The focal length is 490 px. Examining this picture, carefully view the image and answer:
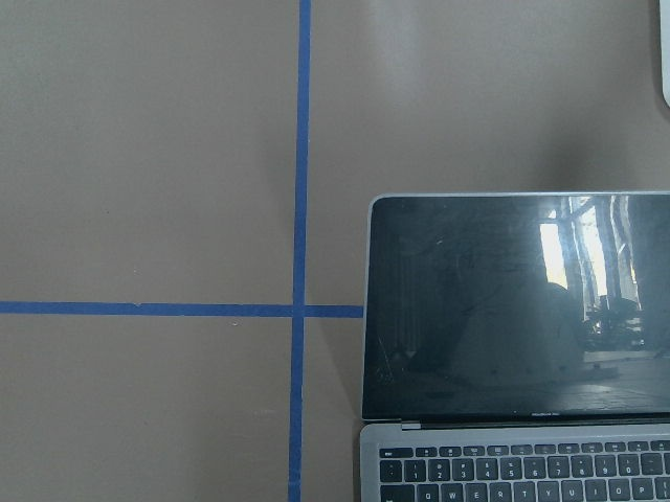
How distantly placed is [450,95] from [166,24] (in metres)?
0.264

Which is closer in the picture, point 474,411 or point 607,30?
point 474,411

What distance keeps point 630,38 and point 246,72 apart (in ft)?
1.155

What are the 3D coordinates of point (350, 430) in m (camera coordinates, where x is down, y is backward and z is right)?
(0.145, -0.398, 0.012)

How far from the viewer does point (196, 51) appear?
0.436m

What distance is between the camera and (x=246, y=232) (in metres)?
0.417

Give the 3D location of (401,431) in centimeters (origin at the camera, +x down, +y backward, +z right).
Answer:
(14.5, -39.4, 5.4)

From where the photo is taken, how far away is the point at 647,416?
394 millimetres

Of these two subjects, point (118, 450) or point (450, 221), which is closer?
point (450, 221)

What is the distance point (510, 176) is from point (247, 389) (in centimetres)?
29.0

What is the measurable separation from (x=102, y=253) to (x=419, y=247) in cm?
27.6

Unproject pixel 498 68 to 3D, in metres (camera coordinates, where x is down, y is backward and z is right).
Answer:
(-0.167, -0.438, 0.148)

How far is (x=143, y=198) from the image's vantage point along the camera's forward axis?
0.419 metres

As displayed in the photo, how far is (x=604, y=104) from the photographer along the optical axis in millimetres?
435

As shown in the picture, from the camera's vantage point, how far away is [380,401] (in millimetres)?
369

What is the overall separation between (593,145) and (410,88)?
16.9 centimetres

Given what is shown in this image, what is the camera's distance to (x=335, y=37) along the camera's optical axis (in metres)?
0.439

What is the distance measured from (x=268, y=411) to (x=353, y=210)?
0.182 metres

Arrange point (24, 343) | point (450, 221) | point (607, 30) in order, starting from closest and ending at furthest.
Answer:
point (450, 221) → point (24, 343) → point (607, 30)

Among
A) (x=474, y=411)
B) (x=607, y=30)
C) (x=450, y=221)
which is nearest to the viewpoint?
(x=450, y=221)

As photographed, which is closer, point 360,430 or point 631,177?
point 360,430

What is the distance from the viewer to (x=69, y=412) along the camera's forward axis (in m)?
0.396

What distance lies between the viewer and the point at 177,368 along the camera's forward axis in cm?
40.1
